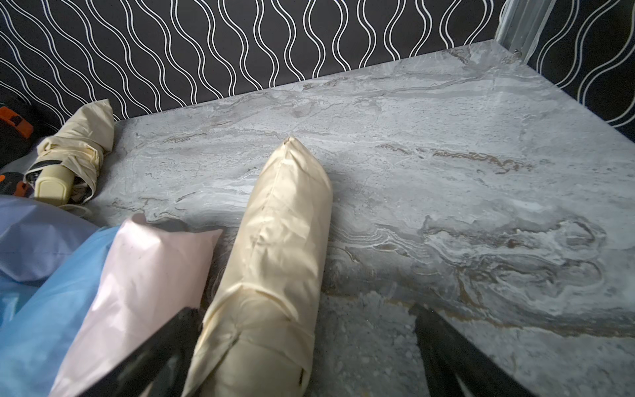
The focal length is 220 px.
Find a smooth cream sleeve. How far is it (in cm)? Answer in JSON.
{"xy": [252, 357], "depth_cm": 9.4}
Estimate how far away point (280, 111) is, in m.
0.329
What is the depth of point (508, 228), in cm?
15.8
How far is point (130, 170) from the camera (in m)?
0.314
